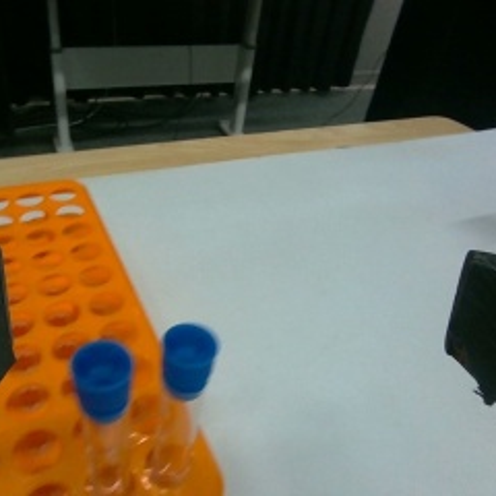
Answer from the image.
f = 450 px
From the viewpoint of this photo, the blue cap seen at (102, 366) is 4.7 inches away.
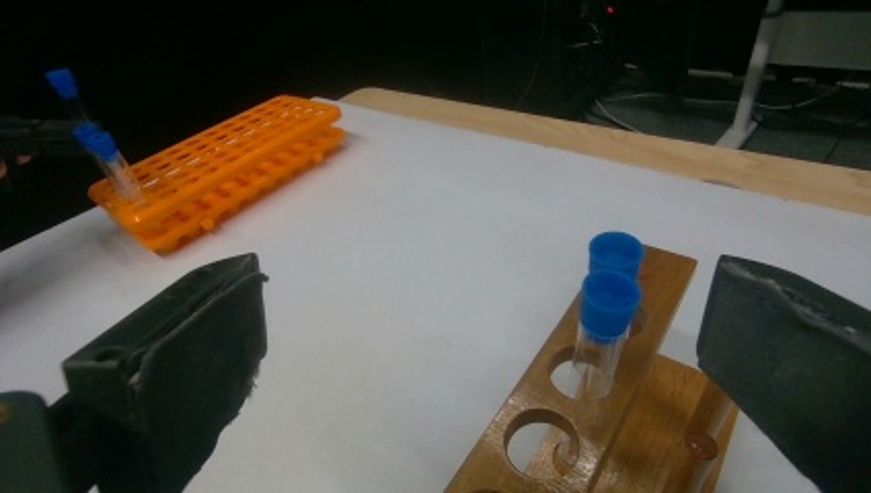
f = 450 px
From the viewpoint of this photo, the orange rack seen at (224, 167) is 16.7 inches away.
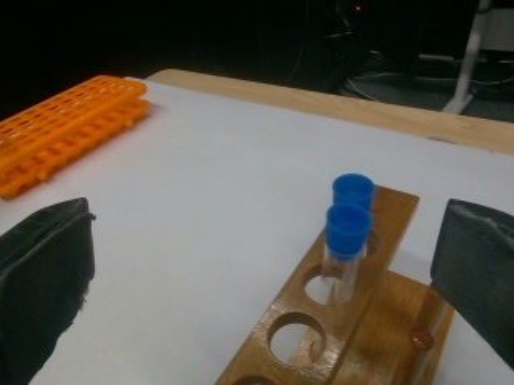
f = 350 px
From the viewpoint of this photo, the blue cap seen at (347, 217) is 5.2 inches away.
